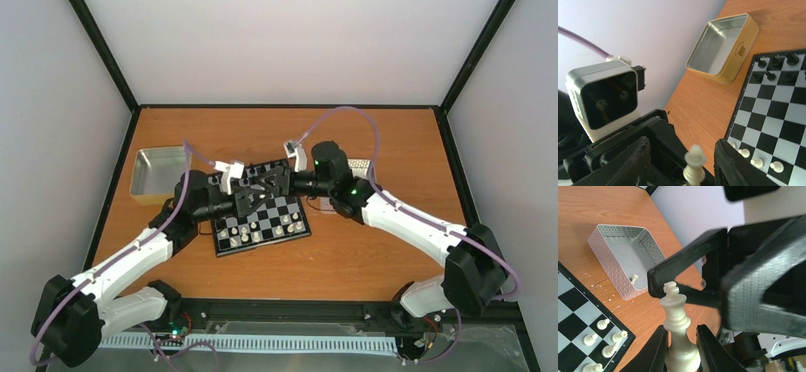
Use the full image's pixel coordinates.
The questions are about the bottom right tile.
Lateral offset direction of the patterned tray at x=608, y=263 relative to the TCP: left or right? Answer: left
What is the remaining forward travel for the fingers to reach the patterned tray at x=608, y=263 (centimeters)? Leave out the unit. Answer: 23.3
